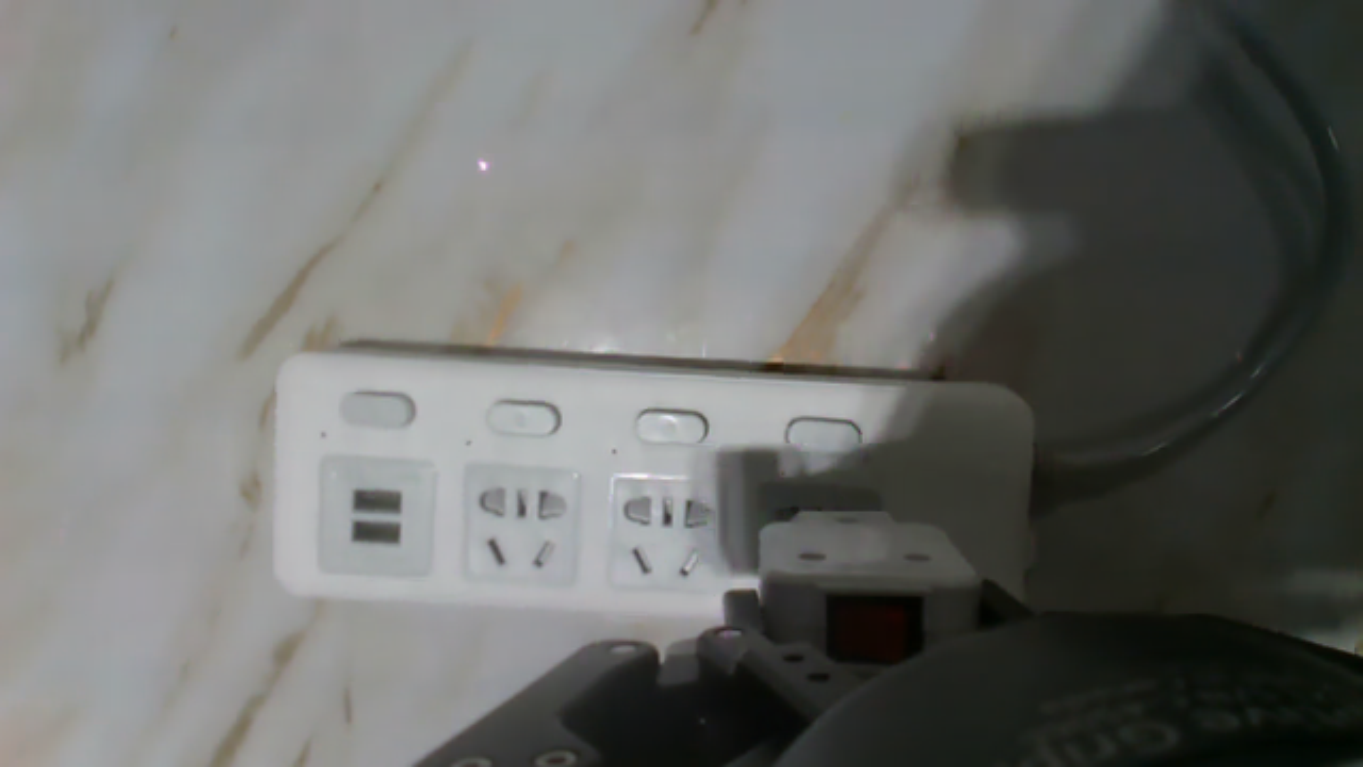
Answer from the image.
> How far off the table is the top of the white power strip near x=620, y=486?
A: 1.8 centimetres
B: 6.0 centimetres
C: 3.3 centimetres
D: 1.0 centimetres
C
